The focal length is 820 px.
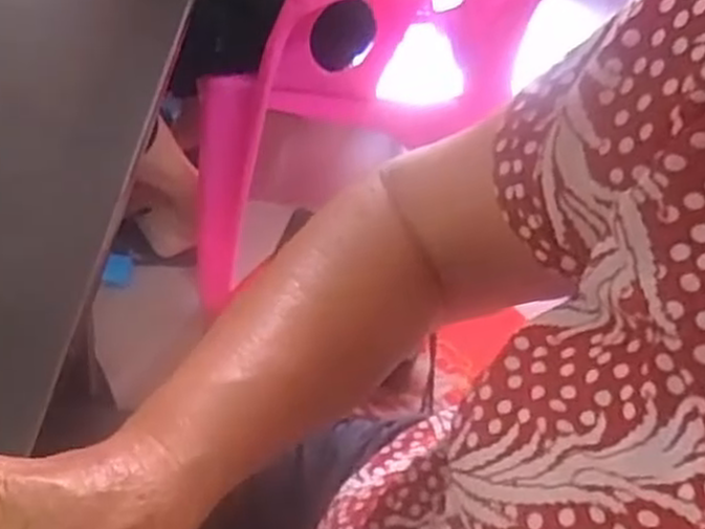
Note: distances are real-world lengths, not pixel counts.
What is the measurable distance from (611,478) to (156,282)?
1.20m

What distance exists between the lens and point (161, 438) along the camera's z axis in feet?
0.84

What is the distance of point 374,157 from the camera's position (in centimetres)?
157.6

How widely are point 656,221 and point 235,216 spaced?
110.8 cm

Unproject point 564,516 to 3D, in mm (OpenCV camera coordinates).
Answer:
(52, 66, 251)

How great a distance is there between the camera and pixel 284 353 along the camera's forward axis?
0.30 metres

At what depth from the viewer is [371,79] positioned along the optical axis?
3.661 ft

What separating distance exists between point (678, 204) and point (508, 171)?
7.1 centimetres

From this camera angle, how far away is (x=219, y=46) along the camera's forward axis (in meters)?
1.07

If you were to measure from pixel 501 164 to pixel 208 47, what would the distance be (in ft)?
2.72

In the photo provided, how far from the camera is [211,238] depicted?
1.37m

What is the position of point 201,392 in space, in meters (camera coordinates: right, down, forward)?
(-0.051, 0.042, 0.273)

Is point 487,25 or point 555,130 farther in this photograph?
point 487,25

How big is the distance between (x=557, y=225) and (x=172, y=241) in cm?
116.6

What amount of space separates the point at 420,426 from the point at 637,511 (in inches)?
9.93

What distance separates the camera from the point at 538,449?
0.27 meters

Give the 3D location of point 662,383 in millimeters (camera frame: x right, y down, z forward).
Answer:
(79, 30, 256)

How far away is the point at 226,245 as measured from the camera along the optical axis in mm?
1369

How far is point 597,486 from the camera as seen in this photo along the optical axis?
0.25 meters
